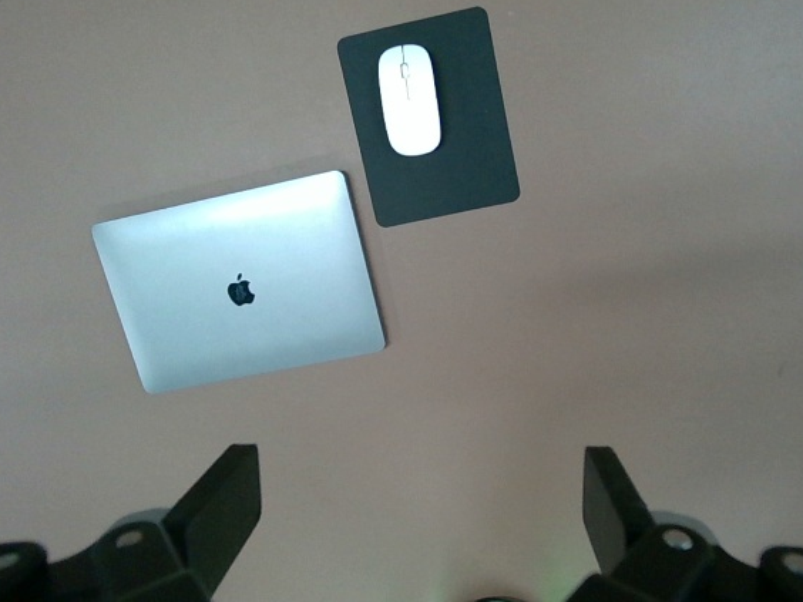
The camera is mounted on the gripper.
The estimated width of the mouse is 59 mm.
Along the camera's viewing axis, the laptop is 637 mm out.
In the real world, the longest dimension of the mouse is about 116 mm.
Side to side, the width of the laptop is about 212 mm.
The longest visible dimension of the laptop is 305 mm.
